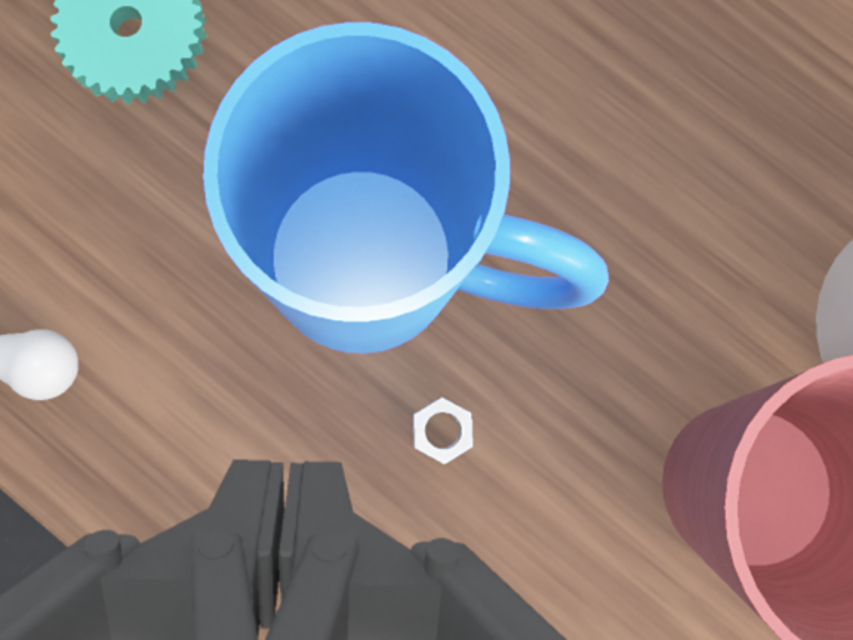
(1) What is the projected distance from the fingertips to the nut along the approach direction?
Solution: 12.0 cm
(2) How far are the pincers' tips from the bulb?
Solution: 16.8 cm
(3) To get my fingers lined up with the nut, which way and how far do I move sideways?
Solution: Right 4.6 cm
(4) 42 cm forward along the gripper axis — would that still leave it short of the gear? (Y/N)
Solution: N
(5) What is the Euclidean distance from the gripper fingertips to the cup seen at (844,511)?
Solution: 22.4 cm
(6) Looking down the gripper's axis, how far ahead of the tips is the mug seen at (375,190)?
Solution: 17.6 cm
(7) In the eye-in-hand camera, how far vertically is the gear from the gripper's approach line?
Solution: Up 3.2 cm
